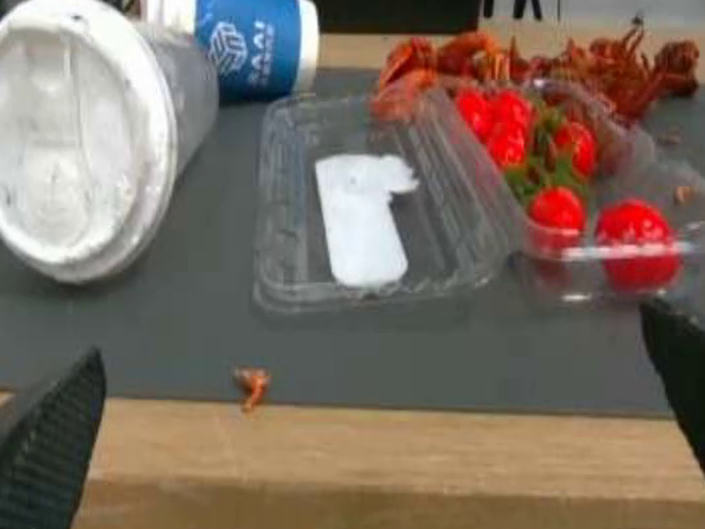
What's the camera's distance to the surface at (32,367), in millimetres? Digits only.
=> 231
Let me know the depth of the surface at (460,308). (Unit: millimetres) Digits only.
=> 279
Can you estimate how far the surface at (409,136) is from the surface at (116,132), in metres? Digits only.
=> 0.203
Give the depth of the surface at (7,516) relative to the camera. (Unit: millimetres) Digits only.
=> 80
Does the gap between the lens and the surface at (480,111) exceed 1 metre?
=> no
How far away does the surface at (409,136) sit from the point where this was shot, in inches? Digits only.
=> 16.1
